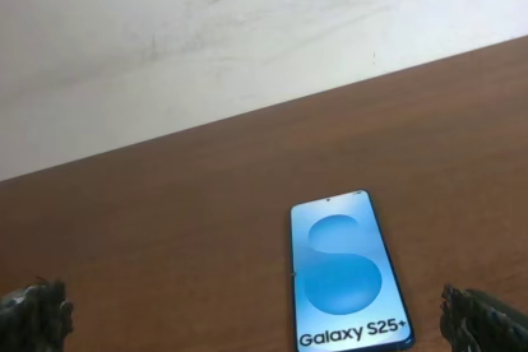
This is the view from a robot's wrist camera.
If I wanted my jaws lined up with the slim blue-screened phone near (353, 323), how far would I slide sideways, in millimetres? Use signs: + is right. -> 59
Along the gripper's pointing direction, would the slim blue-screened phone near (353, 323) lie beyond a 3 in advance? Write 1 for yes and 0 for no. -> 1
